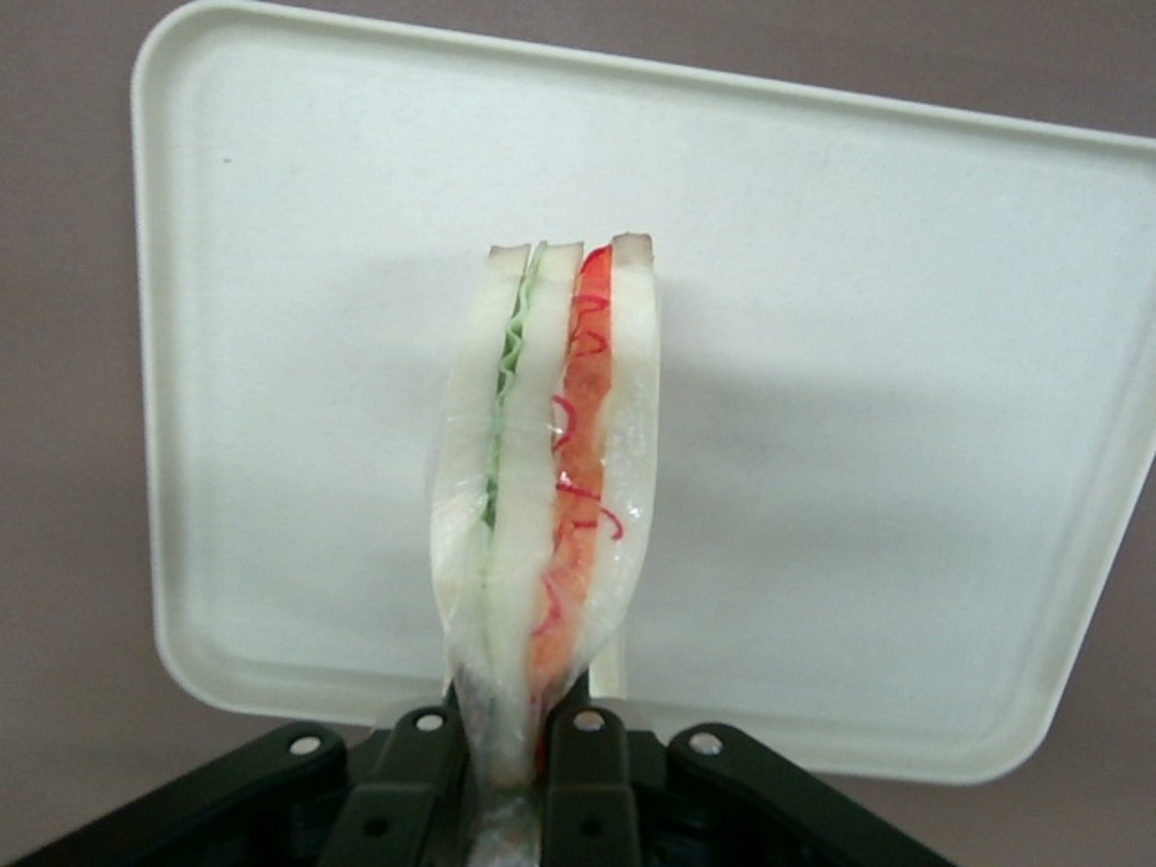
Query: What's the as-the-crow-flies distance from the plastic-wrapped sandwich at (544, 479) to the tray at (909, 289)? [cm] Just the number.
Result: 18.6
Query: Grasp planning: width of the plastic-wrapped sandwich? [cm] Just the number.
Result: 4.4
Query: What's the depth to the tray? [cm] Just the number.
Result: 25.8
